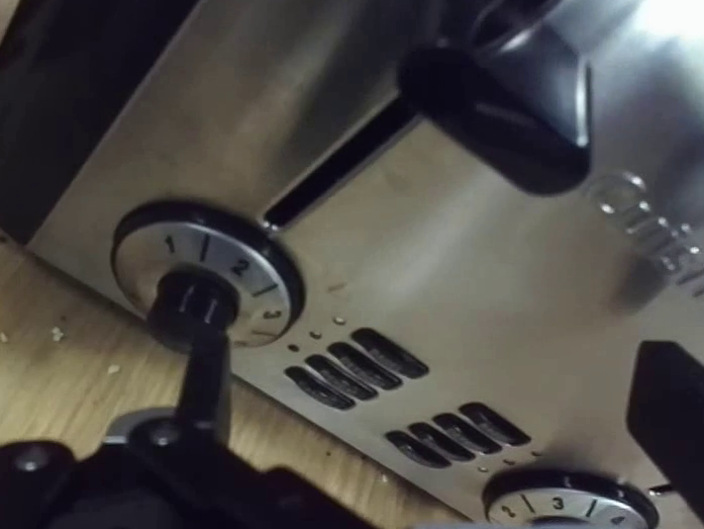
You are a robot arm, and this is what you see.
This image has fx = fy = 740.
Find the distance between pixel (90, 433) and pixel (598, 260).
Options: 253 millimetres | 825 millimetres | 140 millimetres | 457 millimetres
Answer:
140 millimetres
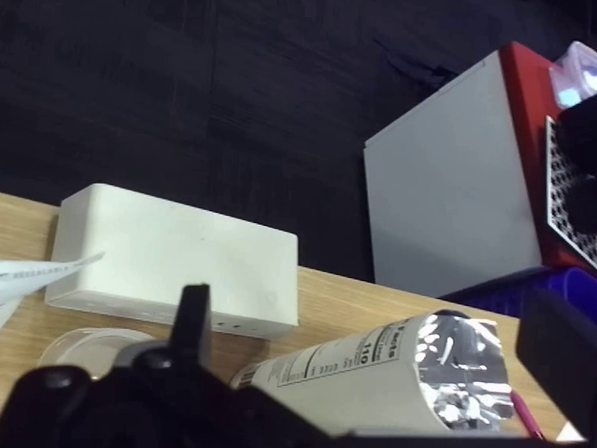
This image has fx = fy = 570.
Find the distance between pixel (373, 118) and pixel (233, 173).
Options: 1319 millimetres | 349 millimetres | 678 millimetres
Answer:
678 millimetres
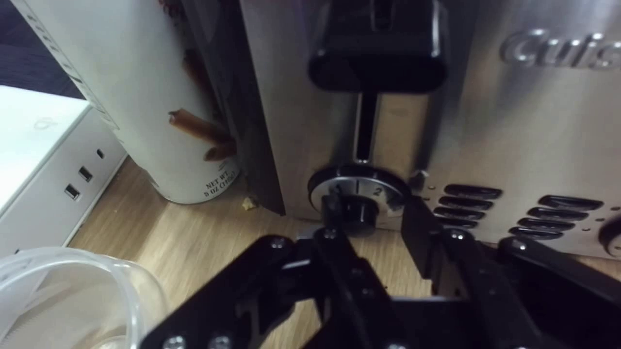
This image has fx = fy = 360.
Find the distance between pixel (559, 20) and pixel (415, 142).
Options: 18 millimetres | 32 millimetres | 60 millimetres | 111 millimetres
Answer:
60 millimetres
